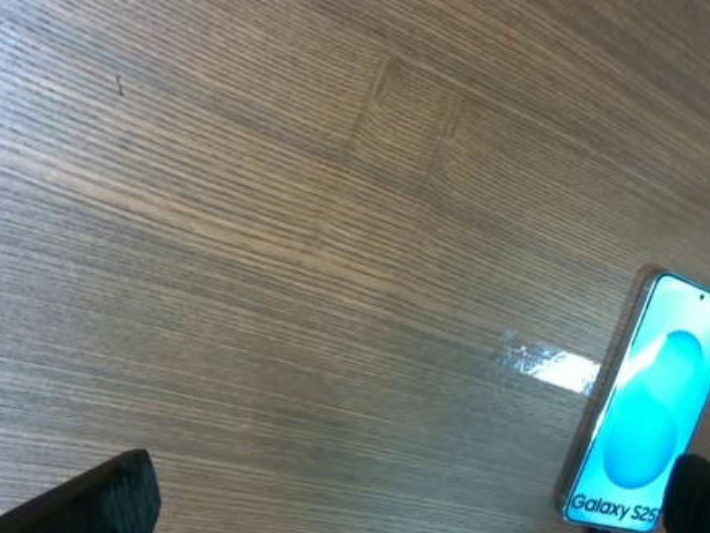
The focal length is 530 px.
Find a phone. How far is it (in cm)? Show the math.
Location: (684, 325)
Edges: (600, 527), (699, 285)
Size in pixels = sqrt((699 - 600)**2 + (527 - 285)**2) = 261 px
Physical size ~ 14.5 cm
Depth = focal length * physical size / size in pixels = 530 * 14.5 / 261 = 29.4 cm
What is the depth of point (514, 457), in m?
0.275
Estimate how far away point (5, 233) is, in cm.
18.2
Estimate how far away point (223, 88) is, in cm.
19.7
